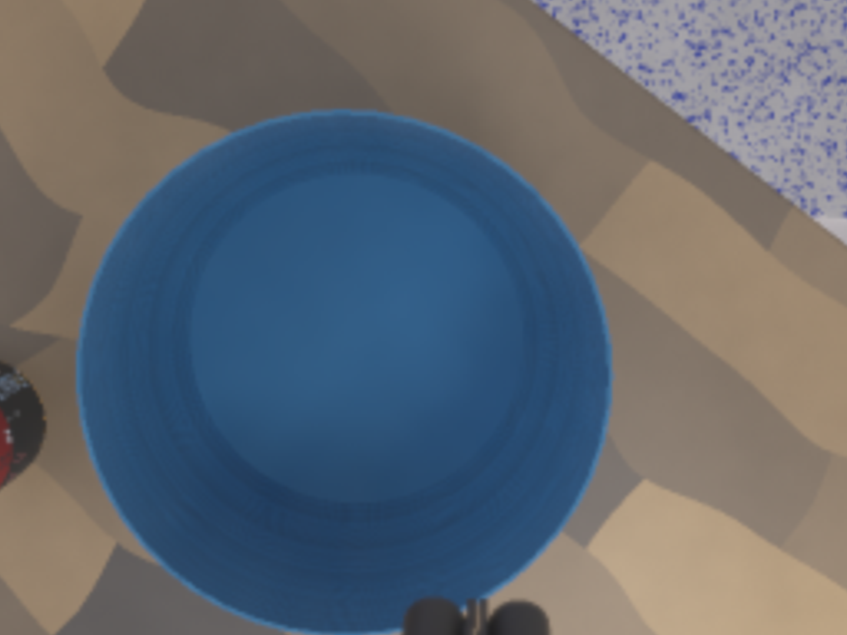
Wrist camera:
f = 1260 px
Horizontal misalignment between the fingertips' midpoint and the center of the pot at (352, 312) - 2.7 centimeters
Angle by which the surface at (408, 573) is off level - 83 degrees
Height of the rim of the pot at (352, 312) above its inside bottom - 10.5 centimeters
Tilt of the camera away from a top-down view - 6 degrees
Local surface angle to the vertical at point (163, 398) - 16 degrees
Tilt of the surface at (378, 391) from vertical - 90 degrees
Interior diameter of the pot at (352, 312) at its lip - 17.0 centimeters
